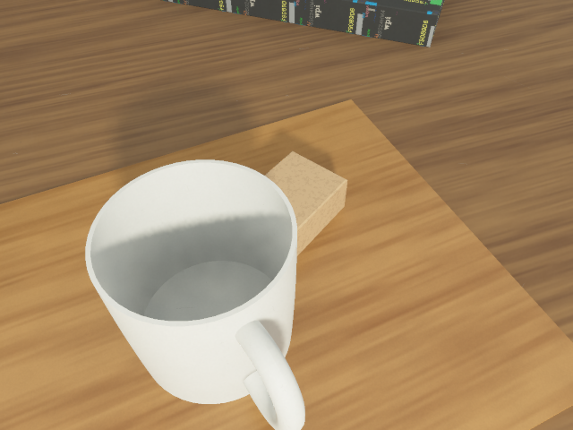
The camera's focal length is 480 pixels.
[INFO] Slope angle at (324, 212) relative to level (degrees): 90°
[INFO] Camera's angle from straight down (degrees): 40°
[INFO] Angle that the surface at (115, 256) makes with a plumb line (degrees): 1°
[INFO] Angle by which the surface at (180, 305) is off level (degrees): 0°
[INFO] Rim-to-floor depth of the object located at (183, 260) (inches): 2.7in
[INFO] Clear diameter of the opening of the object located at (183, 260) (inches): 2.8in
